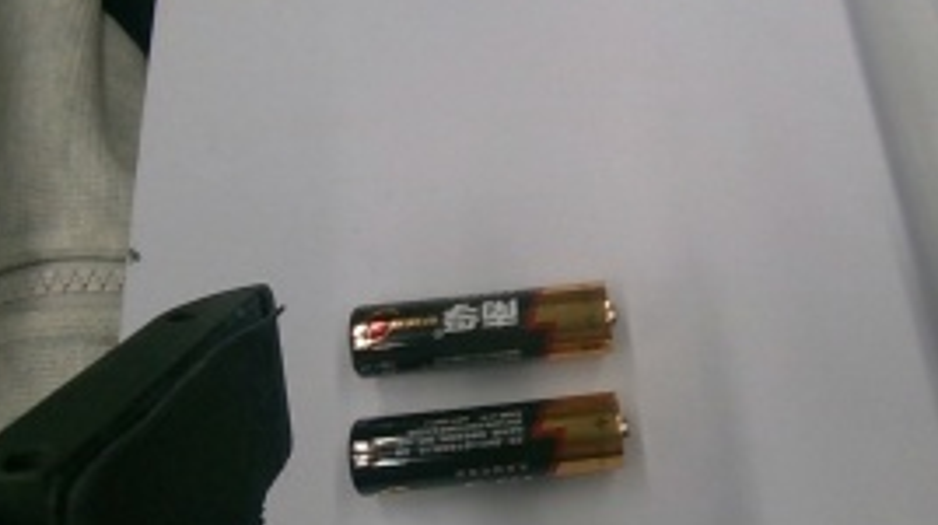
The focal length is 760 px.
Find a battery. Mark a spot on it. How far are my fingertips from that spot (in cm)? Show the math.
Where the fingertips would meet: at (640, 307), depth ≈ 11.2 cm
Battery: at (540, 439), depth ≈ 13.5 cm
Ahead = object depth - fingertip depth = 13.5 - 11.2 = 2.3 cm
Right of the fingertips ≈ -1.6 cm
Down from the fingertips ≈ 2.5 cm
Total distance = sqrt(ahead^2 + right^2 + down^2) = sqrt(2.3^2 + (-1.6)^2 + 2.5^2) = 3.8 cm
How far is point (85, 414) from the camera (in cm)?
6.2
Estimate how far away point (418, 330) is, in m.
0.141
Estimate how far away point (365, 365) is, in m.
0.141
